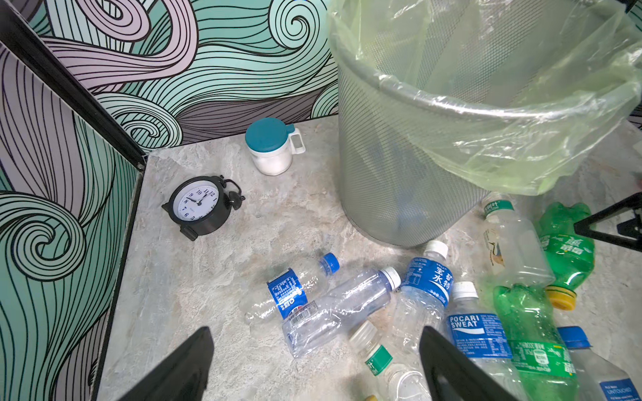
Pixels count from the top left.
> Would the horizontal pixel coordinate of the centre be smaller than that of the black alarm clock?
no
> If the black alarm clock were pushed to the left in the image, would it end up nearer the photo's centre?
no
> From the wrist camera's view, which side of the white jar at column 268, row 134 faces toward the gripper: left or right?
right
